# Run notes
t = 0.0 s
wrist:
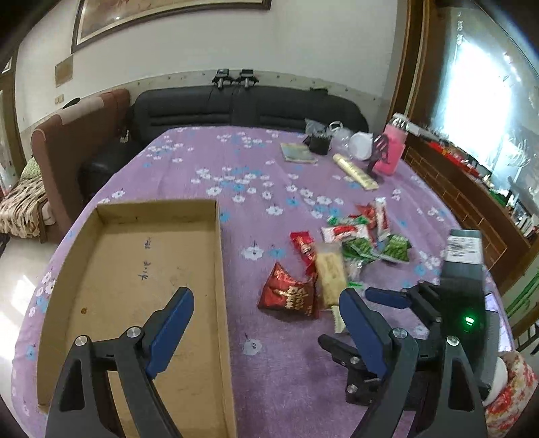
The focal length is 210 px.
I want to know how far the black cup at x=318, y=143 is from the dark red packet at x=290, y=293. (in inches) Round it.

18 inches

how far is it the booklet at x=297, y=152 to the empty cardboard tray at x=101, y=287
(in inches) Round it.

20 inches

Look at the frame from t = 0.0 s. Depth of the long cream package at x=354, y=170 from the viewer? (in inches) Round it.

18 inches

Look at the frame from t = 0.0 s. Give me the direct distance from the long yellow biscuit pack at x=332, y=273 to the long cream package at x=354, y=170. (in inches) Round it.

13 inches

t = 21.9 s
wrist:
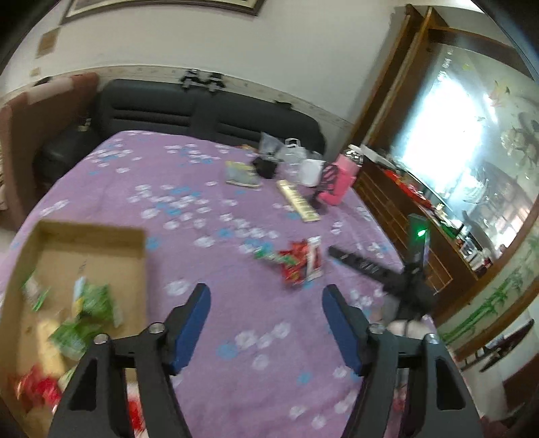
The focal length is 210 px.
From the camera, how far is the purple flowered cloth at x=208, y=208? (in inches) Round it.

15 inches

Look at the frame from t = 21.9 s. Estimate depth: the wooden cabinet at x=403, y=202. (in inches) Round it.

37 inches

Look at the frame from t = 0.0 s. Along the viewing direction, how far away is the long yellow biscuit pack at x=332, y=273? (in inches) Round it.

9 inches

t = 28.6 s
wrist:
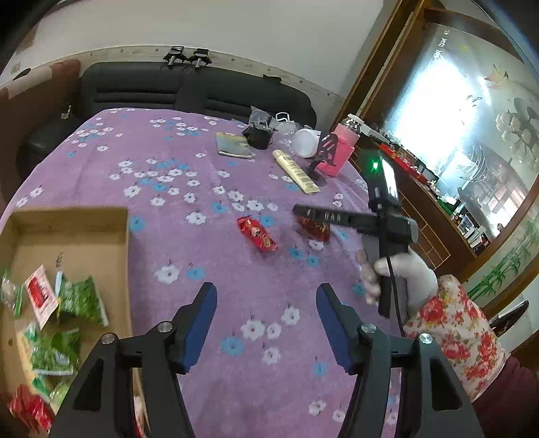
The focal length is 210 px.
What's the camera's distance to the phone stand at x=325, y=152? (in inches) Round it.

18 inches

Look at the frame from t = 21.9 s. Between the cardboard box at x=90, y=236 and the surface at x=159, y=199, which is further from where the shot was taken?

The surface at x=159, y=199

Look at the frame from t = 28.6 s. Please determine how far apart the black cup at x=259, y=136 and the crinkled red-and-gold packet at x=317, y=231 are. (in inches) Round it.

12 inches

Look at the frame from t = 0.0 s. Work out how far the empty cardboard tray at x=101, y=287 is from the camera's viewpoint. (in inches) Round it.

7 inches

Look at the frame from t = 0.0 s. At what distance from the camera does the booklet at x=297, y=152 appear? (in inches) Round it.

20 inches

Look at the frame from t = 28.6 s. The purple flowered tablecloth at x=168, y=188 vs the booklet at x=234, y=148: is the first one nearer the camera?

Yep

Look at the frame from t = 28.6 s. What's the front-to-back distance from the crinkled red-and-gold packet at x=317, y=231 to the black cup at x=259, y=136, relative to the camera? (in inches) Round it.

6 inches

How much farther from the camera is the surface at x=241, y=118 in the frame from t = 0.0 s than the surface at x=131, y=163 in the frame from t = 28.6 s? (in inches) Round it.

38 inches

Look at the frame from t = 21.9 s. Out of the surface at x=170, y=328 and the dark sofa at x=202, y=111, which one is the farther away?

The dark sofa at x=202, y=111

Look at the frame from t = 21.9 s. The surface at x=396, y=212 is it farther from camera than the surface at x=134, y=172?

Yep

